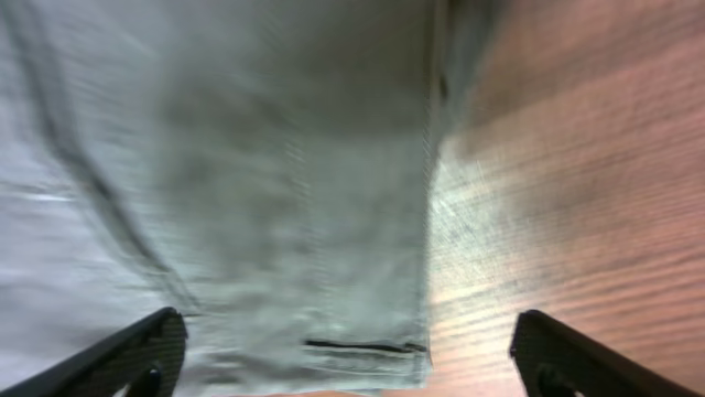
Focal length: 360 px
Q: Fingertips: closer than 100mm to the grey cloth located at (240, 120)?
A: Yes
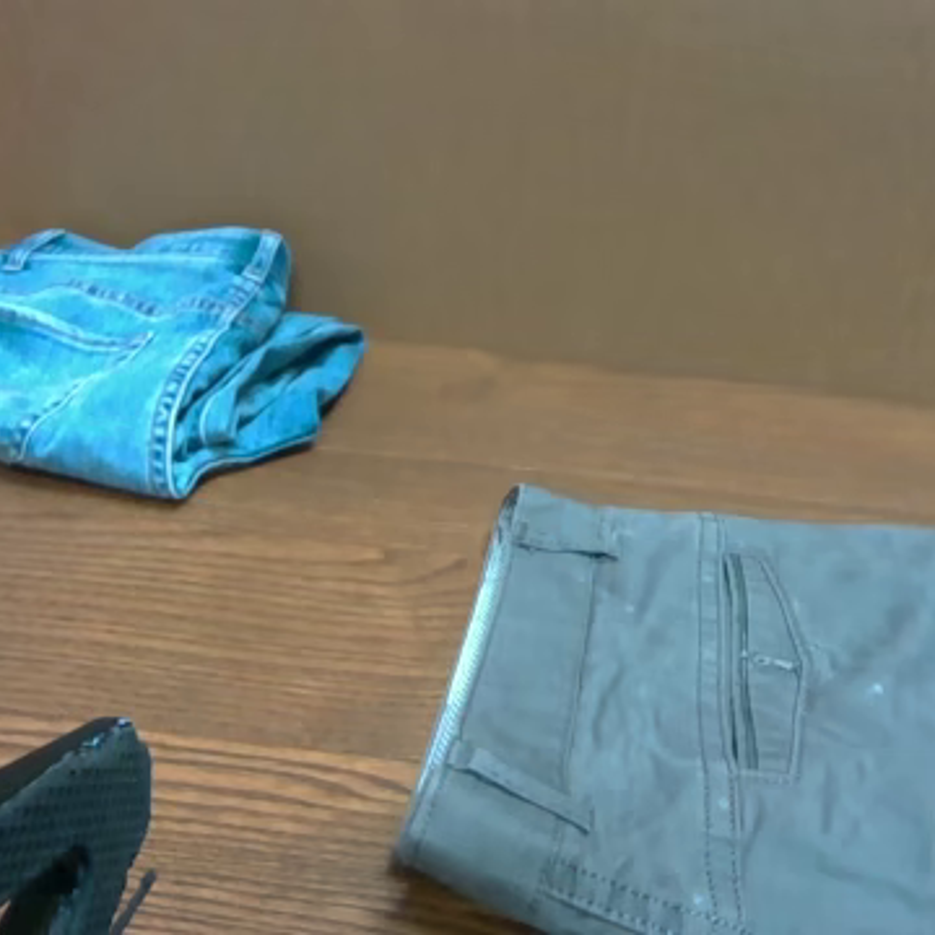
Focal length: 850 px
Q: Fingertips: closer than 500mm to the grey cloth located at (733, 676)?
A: Yes
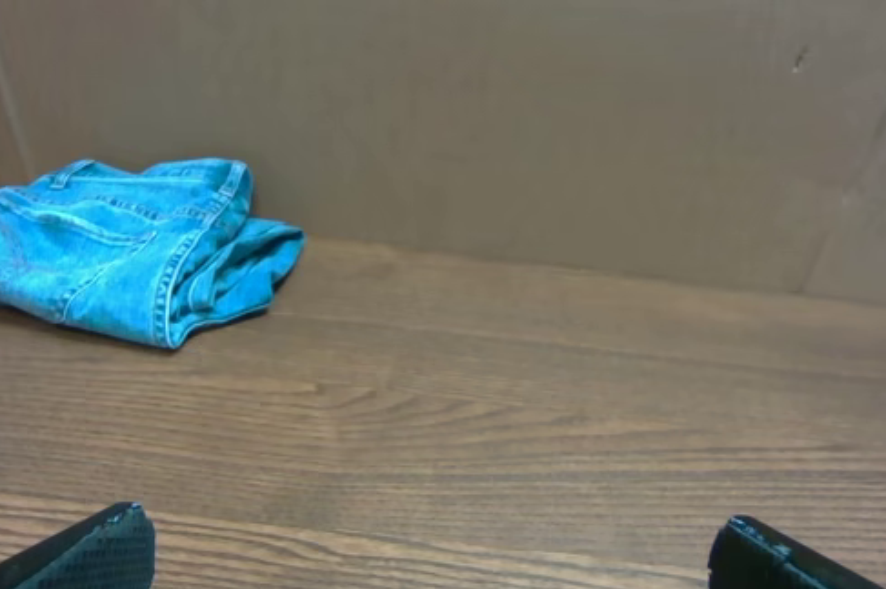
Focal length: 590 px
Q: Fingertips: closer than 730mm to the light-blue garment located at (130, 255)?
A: Yes
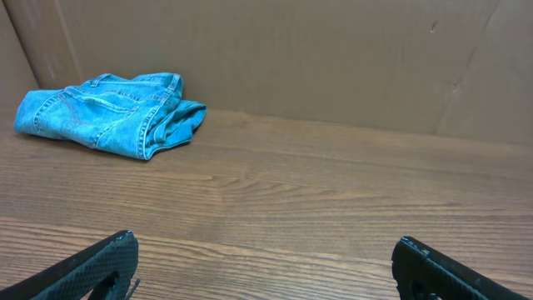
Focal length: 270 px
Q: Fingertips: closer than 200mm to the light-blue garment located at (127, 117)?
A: No
